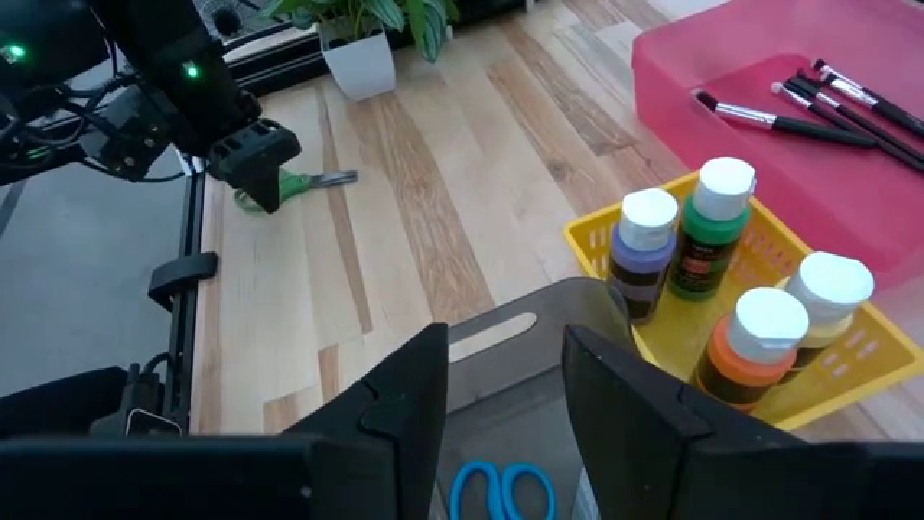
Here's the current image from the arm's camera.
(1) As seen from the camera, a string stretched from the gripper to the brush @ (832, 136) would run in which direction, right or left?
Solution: right
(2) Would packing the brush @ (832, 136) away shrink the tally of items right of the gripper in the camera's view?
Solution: yes
